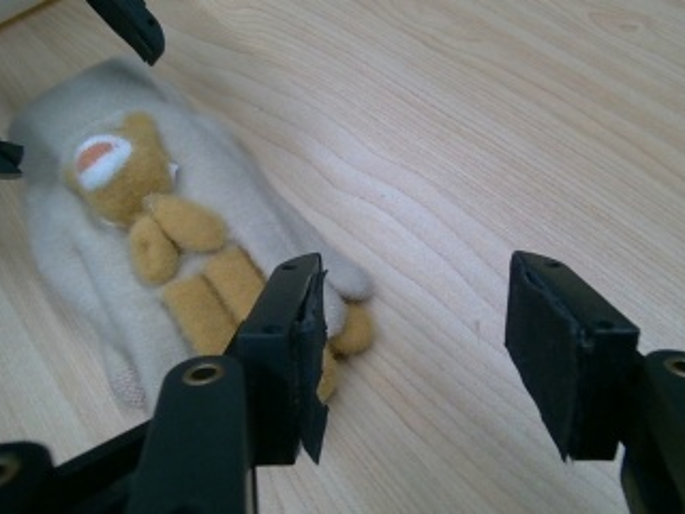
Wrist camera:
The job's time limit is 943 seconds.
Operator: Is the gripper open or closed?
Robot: The gripper is open.
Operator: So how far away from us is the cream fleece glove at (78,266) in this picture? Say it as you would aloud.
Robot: nineteen centimetres
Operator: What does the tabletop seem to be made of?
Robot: Light wood or wood laminate
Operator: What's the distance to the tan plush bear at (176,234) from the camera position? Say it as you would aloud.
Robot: eighteen centimetres
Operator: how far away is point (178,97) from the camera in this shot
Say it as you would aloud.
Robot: twenty-six centimetres
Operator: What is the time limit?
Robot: The time limit is 943 seconds.
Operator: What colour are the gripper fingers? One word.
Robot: Black
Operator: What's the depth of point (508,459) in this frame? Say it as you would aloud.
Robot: sixteen centimetres
